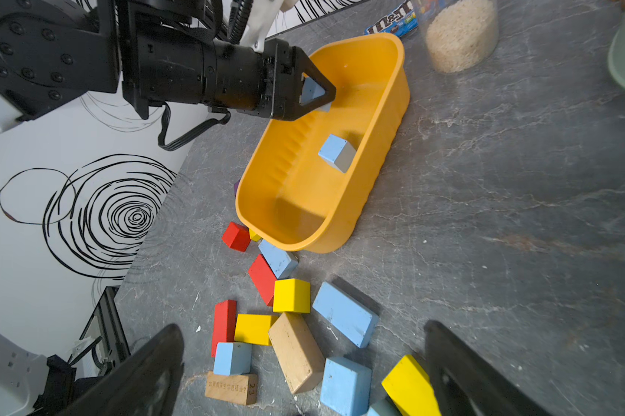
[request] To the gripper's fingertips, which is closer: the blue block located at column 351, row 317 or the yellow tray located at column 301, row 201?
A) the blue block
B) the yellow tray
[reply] A
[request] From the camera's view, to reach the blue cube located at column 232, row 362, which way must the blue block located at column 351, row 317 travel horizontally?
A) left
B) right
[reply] A
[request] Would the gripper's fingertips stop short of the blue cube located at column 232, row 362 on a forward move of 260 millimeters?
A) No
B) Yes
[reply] A
